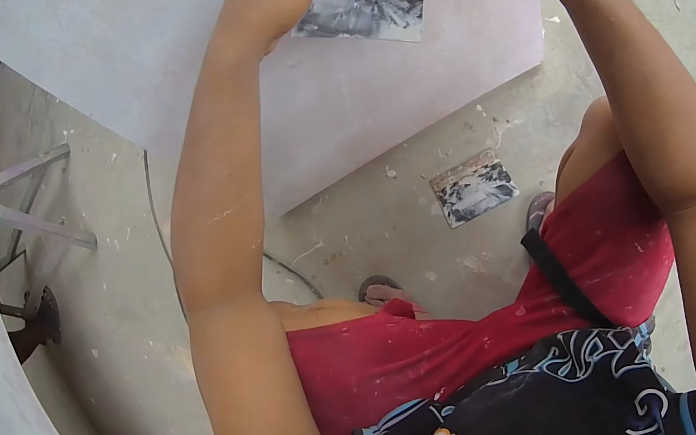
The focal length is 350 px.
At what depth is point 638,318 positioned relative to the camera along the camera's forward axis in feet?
0.941

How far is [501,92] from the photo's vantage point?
56.8cm

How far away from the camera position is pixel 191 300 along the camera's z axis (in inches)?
9.56

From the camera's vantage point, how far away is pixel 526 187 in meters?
0.576

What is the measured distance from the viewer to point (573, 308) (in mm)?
301

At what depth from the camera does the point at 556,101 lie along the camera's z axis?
538 mm

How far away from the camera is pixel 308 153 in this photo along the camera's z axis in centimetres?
54.0
